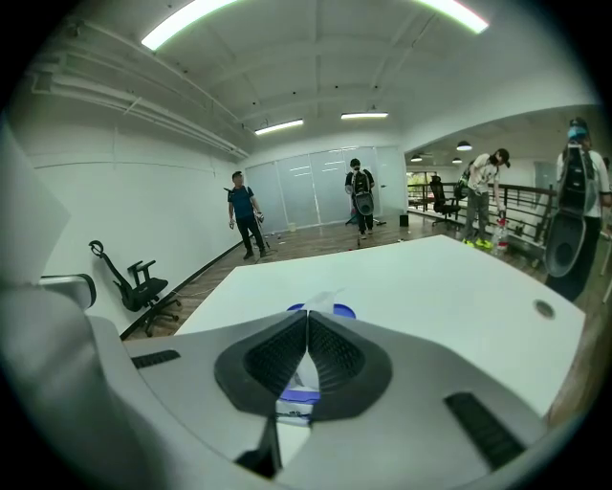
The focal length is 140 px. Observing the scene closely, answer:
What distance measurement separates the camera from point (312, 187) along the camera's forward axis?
172.34 inches

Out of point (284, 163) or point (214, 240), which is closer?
point (214, 240)

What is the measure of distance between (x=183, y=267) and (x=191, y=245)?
0.469 metres

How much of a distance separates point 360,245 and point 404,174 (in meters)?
3.502

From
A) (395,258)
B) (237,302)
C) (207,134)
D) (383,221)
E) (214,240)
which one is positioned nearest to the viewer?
(237,302)

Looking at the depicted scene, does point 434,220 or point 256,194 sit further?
point 256,194

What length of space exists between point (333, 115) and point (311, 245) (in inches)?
162.69

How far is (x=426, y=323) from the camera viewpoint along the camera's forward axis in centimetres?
18.3

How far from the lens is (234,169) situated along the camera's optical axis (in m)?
4.022

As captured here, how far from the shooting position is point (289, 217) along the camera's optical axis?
4.705 meters

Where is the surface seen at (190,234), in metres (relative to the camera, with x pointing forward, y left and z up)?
(2.300, 2.246, 0.156)

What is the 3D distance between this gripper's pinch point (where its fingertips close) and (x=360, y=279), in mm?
287

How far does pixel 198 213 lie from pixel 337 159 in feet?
13.222

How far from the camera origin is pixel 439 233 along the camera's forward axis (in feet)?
7.574

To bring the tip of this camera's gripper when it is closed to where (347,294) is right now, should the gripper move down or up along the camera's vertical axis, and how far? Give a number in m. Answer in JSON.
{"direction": "down", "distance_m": 0.062}

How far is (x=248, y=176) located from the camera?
4.331 m

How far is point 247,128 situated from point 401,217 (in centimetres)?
411.5

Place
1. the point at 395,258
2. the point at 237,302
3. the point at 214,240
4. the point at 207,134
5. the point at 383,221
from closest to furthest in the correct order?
the point at 237,302, the point at 395,258, the point at 207,134, the point at 214,240, the point at 383,221

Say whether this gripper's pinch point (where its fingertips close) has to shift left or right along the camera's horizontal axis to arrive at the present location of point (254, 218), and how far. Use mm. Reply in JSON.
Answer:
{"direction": "left", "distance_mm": 1032}

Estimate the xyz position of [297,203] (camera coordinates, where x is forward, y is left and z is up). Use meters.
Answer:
(4.551, 0.356, 1.282)

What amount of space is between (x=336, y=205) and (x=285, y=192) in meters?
1.674

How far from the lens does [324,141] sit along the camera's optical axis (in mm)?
3899

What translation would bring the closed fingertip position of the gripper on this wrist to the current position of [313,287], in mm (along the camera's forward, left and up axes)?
(252, -18, -60)

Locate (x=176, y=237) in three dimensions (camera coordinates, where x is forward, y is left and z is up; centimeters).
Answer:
(196.8, 227.2, 9.1)

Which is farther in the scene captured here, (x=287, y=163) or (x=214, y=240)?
(x=287, y=163)

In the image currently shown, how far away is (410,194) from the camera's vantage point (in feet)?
14.837

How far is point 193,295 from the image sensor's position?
171.1 centimetres
